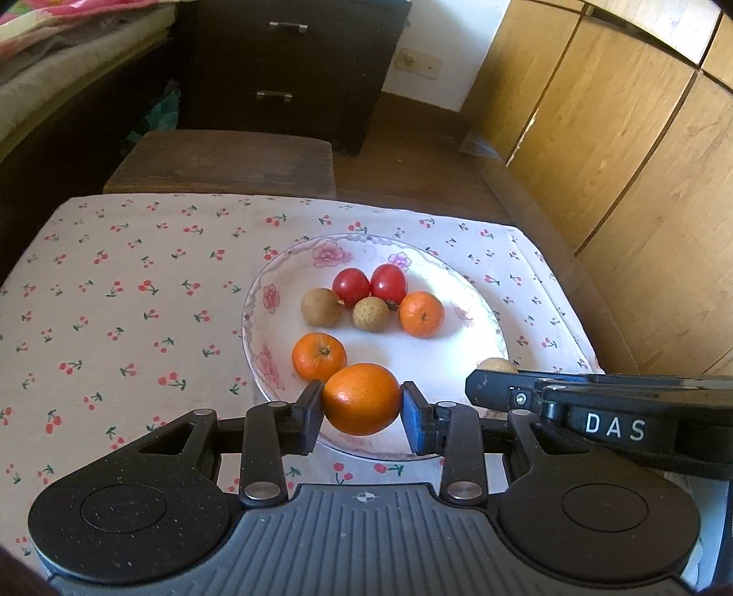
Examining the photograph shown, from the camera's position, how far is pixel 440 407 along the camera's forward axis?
0.352 ft

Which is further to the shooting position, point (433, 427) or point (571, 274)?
point (571, 274)

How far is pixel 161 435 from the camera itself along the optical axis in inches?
3.00

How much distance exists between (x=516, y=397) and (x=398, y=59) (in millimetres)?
1330

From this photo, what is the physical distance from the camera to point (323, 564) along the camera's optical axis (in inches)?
1.68

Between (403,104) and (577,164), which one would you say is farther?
(403,104)

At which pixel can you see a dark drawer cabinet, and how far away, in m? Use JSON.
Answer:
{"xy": [293, 69], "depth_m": 0.700}

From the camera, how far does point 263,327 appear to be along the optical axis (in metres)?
0.213

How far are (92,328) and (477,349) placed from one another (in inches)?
11.51

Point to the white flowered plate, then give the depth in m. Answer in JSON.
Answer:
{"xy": [457, 367], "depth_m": 0.248}

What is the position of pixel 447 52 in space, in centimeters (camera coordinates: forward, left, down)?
(101.3, -31.3, -98.7)

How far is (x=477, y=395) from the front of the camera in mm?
161

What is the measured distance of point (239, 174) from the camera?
351 mm

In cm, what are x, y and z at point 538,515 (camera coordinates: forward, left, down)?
(4.9, -3.2, 3.8)

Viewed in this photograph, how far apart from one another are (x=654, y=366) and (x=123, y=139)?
1.139 meters

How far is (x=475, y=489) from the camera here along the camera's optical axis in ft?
0.201

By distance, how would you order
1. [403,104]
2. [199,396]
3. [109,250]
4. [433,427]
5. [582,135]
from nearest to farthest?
[433,427] → [199,396] → [109,250] → [582,135] → [403,104]

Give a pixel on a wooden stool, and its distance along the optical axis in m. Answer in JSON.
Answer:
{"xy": [225, 161], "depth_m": 0.363}

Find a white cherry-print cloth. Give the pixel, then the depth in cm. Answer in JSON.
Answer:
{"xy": [115, 298], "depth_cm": 21.5}

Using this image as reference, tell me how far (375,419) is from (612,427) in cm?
8.7

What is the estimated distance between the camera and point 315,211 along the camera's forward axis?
13.12 inches
